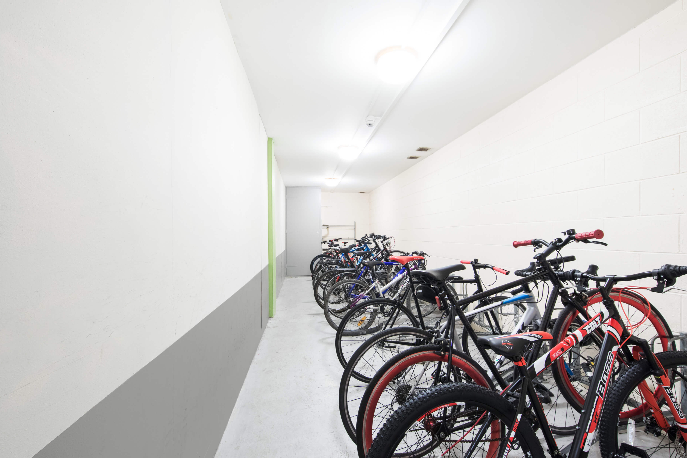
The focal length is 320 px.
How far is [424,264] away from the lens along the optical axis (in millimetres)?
2849

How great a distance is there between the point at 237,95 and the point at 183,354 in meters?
1.70

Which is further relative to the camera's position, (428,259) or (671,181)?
(428,259)

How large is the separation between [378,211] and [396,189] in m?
1.53

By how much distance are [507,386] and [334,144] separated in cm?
388

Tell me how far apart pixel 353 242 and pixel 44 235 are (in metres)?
9.31

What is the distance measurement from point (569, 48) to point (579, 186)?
0.97 metres

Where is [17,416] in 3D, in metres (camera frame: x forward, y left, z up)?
(0.49, 0.50, -0.29)

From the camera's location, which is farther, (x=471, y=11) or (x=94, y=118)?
(x=471, y=11)

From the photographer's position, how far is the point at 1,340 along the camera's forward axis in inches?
18.6

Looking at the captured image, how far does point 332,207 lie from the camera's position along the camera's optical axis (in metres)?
9.50

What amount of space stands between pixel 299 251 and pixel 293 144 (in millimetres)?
4010

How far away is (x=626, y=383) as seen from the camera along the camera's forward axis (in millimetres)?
1115

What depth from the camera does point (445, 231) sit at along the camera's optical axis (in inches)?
176

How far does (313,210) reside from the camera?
26.8 feet

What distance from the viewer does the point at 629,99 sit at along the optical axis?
2.01 meters

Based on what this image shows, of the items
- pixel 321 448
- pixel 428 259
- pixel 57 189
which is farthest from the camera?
pixel 428 259

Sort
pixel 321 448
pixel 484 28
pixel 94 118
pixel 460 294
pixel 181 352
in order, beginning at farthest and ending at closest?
pixel 460 294
pixel 484 28
pixel 321 448
pixel 181 352
pixel 94 118

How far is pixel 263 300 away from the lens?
360 cm

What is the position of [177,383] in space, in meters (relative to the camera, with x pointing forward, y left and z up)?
(1.10, 0.57, -0.54)

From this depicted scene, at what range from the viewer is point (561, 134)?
99.3 inches

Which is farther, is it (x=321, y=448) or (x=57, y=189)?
(x=321, y=448)

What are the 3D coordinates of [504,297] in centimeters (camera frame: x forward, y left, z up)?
(216, -112, -48)
